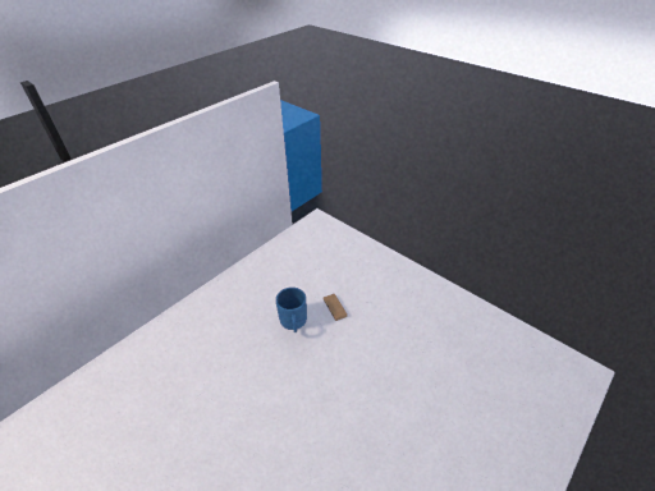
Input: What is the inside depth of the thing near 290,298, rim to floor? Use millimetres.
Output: 81
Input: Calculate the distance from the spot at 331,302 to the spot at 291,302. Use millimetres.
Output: 114
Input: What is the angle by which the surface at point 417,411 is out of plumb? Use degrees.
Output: 90
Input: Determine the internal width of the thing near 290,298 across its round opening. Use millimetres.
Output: 70
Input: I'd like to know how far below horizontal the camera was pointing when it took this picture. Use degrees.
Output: 43
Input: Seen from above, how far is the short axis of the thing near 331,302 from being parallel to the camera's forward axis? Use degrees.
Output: 66
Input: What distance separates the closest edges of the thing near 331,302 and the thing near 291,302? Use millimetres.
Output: 63
